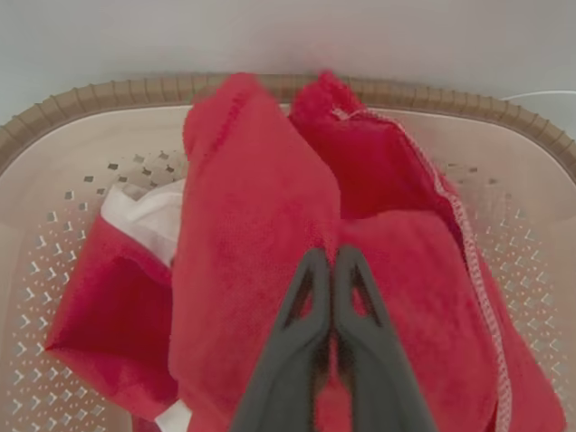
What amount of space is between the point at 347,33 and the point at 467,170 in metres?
0.10

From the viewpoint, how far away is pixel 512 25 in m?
0.20

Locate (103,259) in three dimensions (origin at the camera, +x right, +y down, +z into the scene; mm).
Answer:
(-82, 20, 208)

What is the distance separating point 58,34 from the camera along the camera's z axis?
0.652 ft

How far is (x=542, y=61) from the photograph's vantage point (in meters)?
0.23

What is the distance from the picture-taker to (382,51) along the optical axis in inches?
8.51

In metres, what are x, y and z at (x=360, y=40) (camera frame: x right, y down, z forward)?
(0.034, -0.083, 0.207)

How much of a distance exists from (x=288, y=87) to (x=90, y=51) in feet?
0.30

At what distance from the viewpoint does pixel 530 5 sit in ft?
0.60

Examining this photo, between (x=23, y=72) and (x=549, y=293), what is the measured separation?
0.28 meters

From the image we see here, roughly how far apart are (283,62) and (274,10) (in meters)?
0.04

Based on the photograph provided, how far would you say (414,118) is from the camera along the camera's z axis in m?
0.23

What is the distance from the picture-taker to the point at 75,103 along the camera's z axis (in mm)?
206

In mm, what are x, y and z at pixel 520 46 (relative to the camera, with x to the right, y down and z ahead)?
(119, -86, 214)

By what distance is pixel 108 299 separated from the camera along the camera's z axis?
0.678 feet

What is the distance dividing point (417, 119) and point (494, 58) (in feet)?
0.17

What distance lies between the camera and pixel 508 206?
222 mm

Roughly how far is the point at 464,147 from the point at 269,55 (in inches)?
4.35
